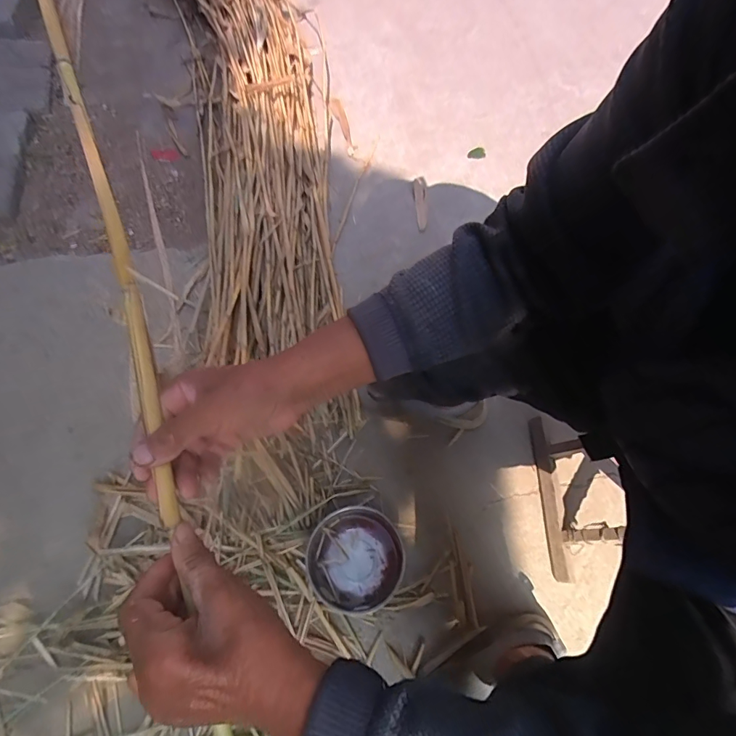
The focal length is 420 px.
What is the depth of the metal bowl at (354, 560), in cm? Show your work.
Opposite edges: (357, 505), (357, 615)
Real size: about 19.1 cm
Apparent size = 615 - 505 = 110 px
Distance = focal length * real size / apparent size = 420 * 19.1 / 110 = 72.9 cm
